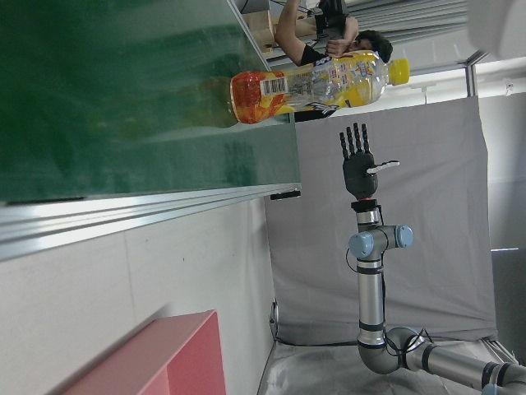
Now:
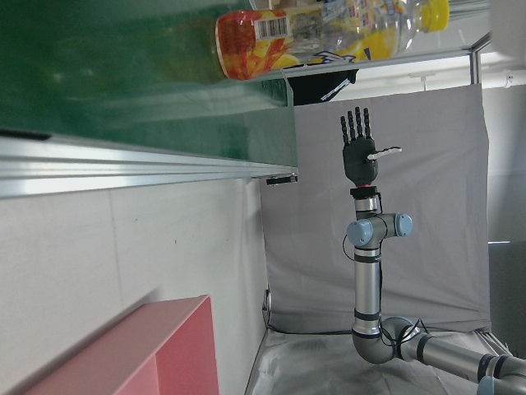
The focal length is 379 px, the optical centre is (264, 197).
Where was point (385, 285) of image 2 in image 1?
[390, 295]
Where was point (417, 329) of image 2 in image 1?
[421, 339]
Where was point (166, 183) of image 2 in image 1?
[176, 217]
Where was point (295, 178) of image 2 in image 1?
[298, 192]
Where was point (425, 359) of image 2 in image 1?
[430, 368]
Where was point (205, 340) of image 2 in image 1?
[213, 353]
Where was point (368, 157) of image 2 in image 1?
[367, 171]
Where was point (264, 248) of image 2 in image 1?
[270, 262]
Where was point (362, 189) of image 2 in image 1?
[362, 202]
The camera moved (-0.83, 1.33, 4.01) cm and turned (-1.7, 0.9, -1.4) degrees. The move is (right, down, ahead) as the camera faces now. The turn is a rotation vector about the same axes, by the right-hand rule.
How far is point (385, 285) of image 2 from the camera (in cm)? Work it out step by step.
Match in image 1: (390, 295)
Lens distortion: small
Corrected for the turn = (390, 295) rotated by (1.7, -0.9, 1.4) degrees = (380, 286)
Disparity in x = 380 - 385 = -5 px, too small to triangulate
Depth by eye ≈ 161.5 cm
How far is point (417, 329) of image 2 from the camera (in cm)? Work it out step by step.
Match in image 1: (421, 339)
Lens distortion: small
Corrected for the turn = (421, 339) rotated by (1.7, -0.9, 1.4) degrees = (409, 329)
Disparity in x = 409 - 417 = -8 px, too small to triangulate
Depth by eye ≈ 121.1 cm
